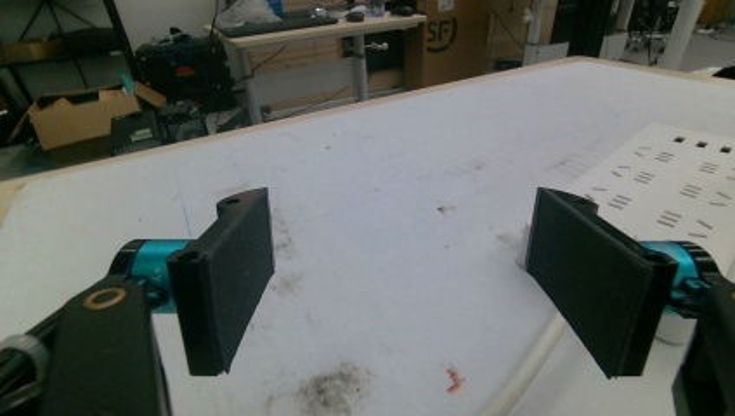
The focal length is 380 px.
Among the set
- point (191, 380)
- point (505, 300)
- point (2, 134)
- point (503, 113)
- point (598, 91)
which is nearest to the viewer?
point (191, 380)

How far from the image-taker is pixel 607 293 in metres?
0.077

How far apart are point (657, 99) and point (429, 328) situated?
45.6cm

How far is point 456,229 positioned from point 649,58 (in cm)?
292.5

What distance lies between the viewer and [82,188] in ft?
1.121

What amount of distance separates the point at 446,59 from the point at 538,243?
262.9 cm

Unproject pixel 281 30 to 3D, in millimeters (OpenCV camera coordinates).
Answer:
(-319, -657, 1385)

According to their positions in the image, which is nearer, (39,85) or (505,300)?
(505,300)

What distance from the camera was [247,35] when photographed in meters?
1.332

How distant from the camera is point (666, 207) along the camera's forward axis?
217mm

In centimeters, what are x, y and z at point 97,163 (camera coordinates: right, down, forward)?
(-27.9, -4.6, 38.6)

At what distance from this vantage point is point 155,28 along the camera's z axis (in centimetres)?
245.7

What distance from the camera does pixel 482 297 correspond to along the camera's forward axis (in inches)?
8.13

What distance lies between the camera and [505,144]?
36.9cm

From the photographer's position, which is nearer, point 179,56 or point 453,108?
point 453,108

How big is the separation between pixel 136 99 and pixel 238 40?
1.067 metres

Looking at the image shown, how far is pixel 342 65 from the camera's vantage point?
1.901 metres

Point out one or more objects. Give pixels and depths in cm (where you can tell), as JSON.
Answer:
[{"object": "cord", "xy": [529, 364]}, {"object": "small red fleck", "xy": [453, 378], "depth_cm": 16.8}]
